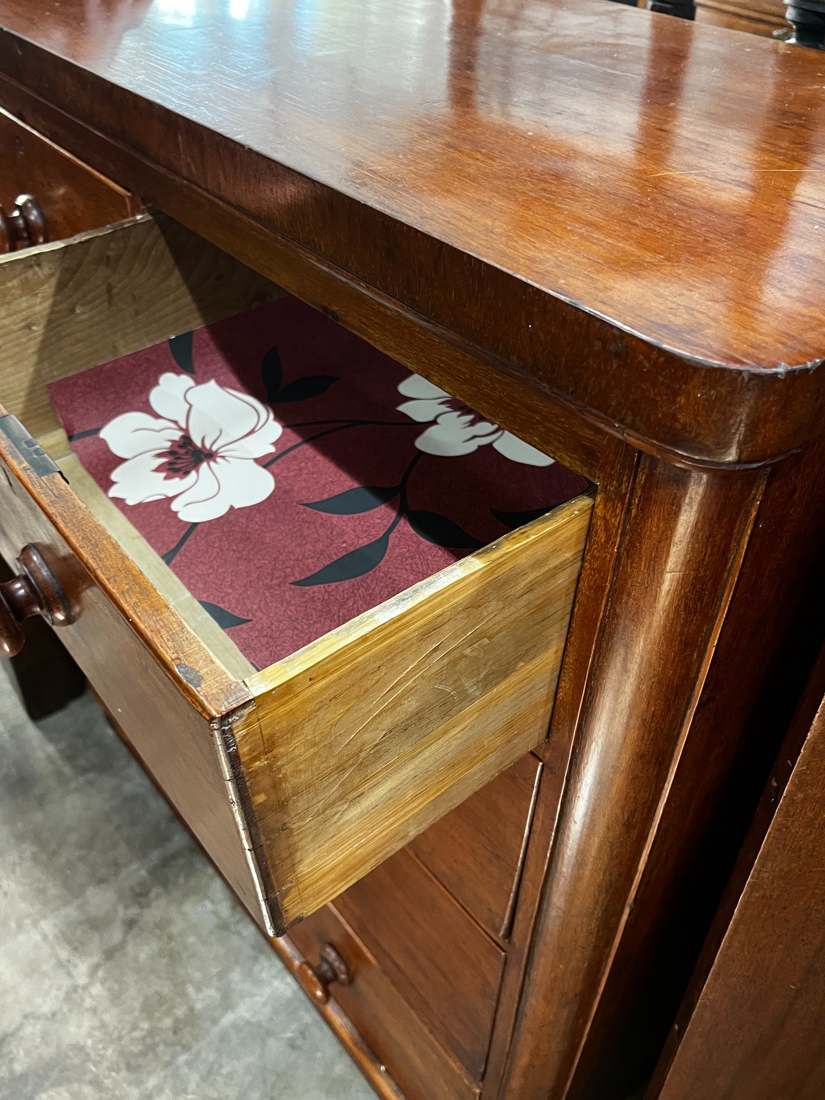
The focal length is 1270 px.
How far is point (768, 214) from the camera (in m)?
0.611
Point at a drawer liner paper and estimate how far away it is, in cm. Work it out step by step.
Position in the image: (295, 469)
Edges: (62, 420), (581, 491)
Size in the image = sqrt((581 - 62)^2 + (491 - 420)^2) = 524 px
Actual size ≈ 36.0 cm
Distance = focal length * actual size / size in the image = 1270 * 36.0 / 524 = 87.3 cm
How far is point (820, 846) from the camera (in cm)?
73.0
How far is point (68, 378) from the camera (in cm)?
94.2
